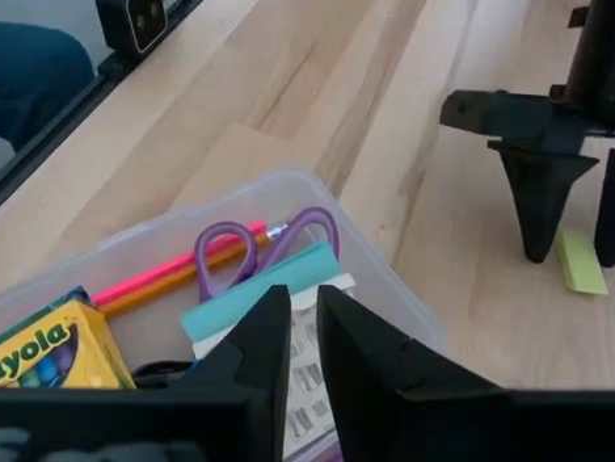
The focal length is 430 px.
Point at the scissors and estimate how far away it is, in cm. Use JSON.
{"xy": [315, 214], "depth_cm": 23.7}
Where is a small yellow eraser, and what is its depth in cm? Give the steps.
Pixel: (575, 246)
Opposite edges: (568, 229), (589, 293)
Size in the image = sqrt((589 - 568)**2 + (293 - 229)**2) = 67 px
True size ~ 4.4 cm
Depth = focal length * true size / size in the image = 430 * 4.4 / 67 = 28.2 cm
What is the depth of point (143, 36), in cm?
31.7
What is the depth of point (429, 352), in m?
0.07
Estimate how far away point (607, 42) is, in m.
0.22
